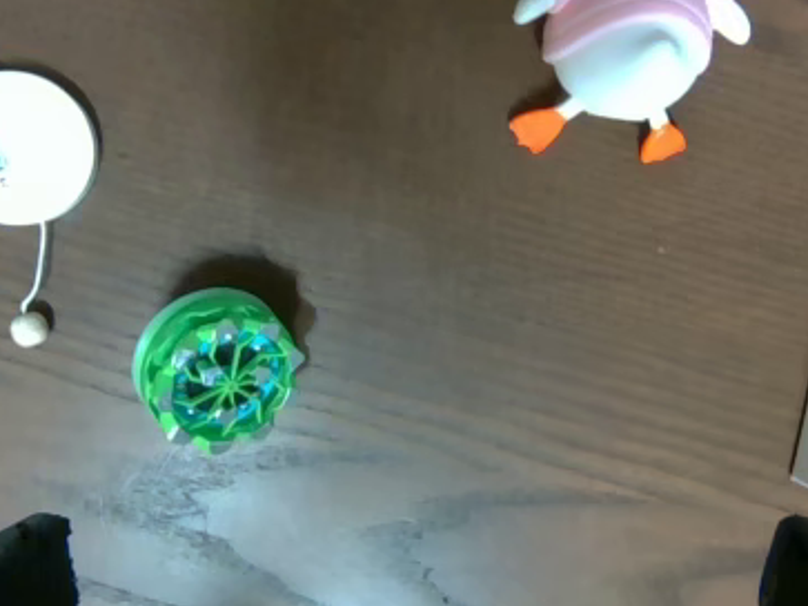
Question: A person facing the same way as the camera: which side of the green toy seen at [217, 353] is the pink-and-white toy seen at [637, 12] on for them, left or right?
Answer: right

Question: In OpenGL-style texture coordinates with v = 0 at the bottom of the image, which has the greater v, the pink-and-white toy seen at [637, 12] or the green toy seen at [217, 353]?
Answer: the pink-and-white toy

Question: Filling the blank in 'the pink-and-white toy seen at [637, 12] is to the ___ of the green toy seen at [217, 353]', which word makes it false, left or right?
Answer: left

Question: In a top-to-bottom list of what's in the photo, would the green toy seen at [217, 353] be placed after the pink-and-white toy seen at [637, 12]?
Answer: yes

